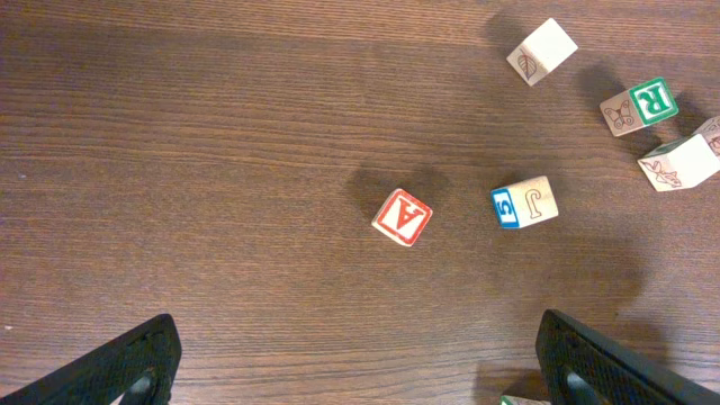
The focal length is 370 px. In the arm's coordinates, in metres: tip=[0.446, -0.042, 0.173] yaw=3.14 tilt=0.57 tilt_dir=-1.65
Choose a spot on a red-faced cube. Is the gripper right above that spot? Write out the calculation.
Red-faced cube: pixel (401, 219)
Going straight down, the gripper lands at: (347, 275)
Error right in the picture ~ 0.036 m
Error up in the picture ~ 0.040 m
Picture right, in the arm's axes = (cos(yaw), sin(yaw)) = (cos(3.14), sin(3.14)) = (-1.000, 0.002)
Picture up, in the arm's axes = (-sin(yaw), cos(yaw)) = (-0.002, -1.000)
Move = error right * picture right + error up * picture up = 0.036 * (-1.000, 0.002) + 0.040 * (-0.002, -1.000) = (-0.036, -0.040) m
Target = tip + move = (0.446, -0.042) + (-0.036, -0.040) = (0.410, -0.082) m
Distance to move = sqrt((-0.036)**2 + (-0.040)**2) = 0.054 m
Lined up (within 0.02 m)? 0.054 >= 0.02, so no
